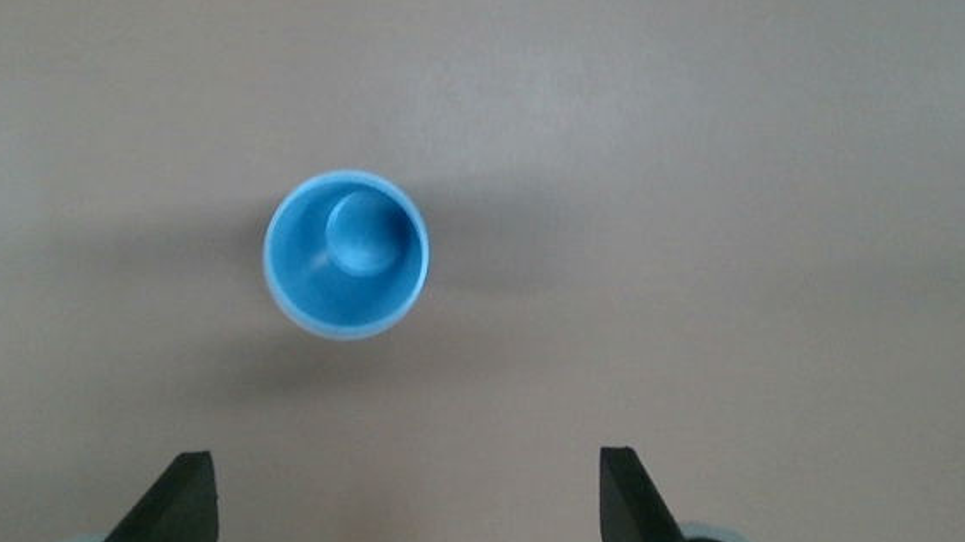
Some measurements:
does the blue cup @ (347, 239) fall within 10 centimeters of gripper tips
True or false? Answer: False
